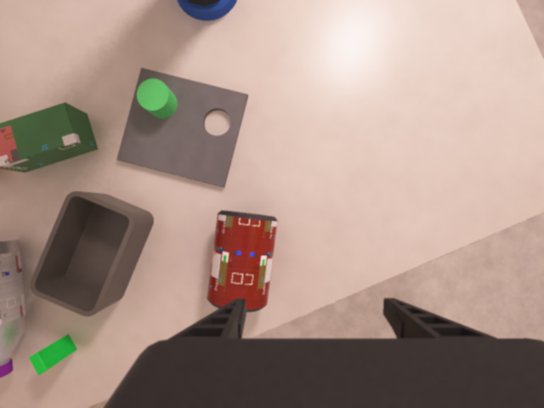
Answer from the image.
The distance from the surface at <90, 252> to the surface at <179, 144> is 188 millimeters.
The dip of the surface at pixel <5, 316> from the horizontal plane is 66 deg.
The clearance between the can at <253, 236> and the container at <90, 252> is 92 millimeters.
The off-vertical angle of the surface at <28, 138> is 90 deg.
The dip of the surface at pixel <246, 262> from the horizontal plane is 14 deg.
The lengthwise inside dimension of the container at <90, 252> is 121 millimeters.
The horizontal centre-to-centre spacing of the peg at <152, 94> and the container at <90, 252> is 208 millimeters.
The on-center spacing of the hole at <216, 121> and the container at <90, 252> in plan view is 225 millimeters.
